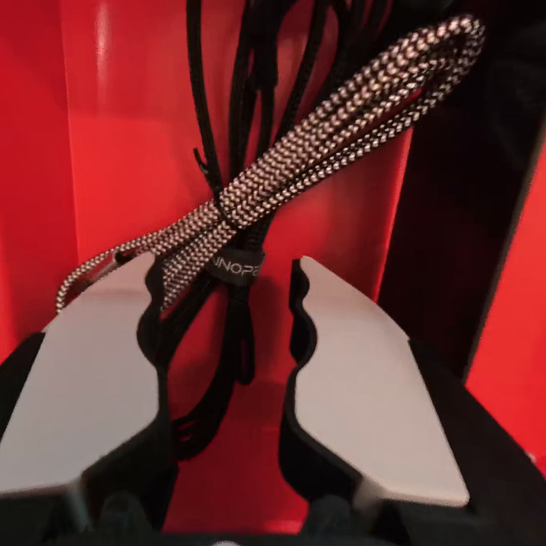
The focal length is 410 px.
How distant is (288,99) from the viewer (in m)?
0.152

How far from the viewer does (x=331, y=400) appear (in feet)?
0.261

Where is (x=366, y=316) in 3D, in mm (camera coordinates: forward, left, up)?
(104, -22, -11)

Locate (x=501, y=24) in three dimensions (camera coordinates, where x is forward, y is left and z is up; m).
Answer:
(0.104, -0.052, 0.057)

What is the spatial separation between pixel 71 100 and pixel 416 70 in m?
0.123

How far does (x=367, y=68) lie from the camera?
0.114 m

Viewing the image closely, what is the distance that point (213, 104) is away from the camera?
0.153 meters

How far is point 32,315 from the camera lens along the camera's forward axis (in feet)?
0.479

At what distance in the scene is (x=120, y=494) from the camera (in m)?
0.058

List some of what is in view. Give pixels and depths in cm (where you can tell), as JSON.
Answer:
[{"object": "black-and-white braided cable", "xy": [349, 111]}, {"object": "red bin", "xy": [3, 5], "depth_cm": 11.7}, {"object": "black braided cable", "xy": [247, 5]}, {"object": "upright black panel", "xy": [508, 111], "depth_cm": 9.9}]

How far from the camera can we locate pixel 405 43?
0.109m

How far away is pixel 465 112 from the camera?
117 mm

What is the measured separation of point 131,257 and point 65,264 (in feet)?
0.101
